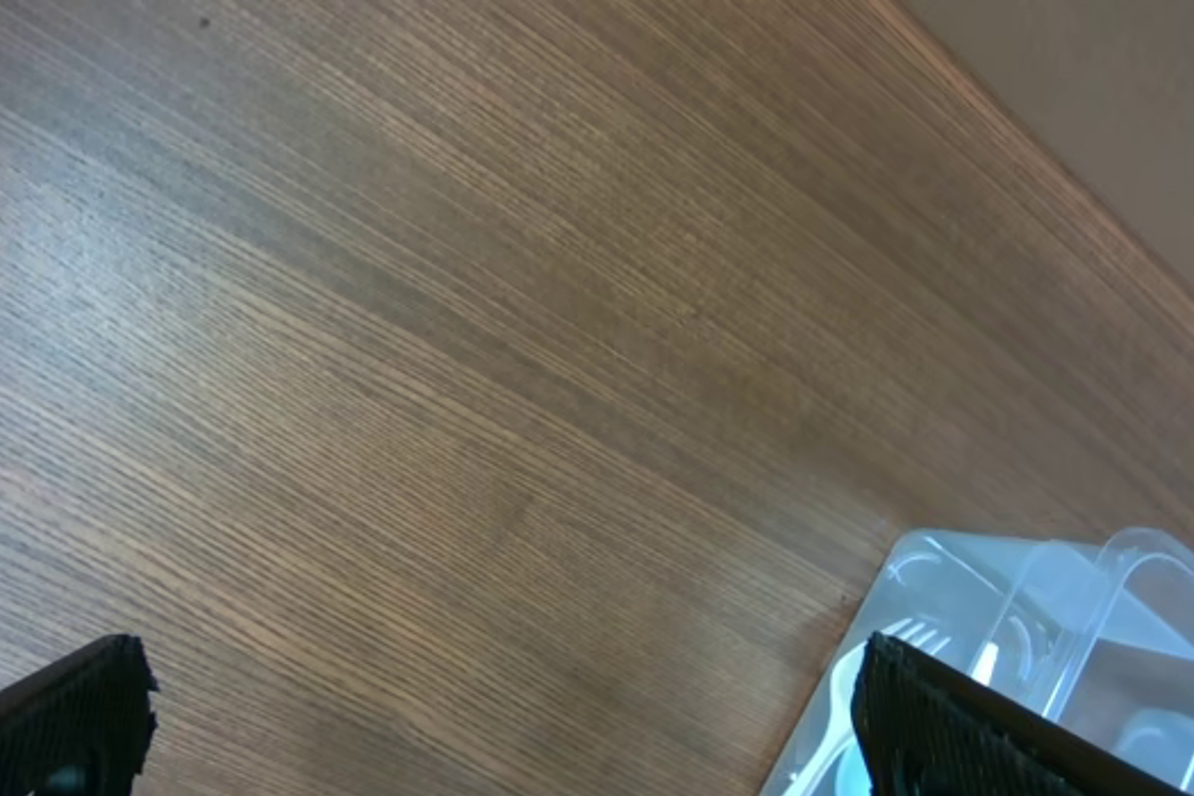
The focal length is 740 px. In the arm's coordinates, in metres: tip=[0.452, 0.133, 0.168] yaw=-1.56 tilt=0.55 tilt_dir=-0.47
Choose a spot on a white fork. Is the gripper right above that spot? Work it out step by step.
White fork: at (806, 781)
Spot straight below the gripper: (370, 516)
Offset right in the picture ≈ 0.186 m
Offset up in the picture ≈ -0.118 m
Picture right, in the arm's axes = (cos(yaw), sin(yaw)) = (cos(-1.56), sin(-1.56)) = (0.011, -1.000)
Picture up, in the arm's axes = (-sin(yaw), cos(yaw)) = (1.000, 0.011)
Move = offset right · picture right + offset up · picture up = 0.186 · (0.011, -1.000) + (-0.118) · (1.000, 0.011) = (-0.116, -0.187) m
Goal = tip + move = (0.452, 0.133) + (-0.116, -0.187) = (0.336, -0.054) m
Distance to move = √((-0.116)² + (-0.187)²) = 0.220 m
Lined up (within 0.02 m)? 0.220 ≥ 0.02, so no
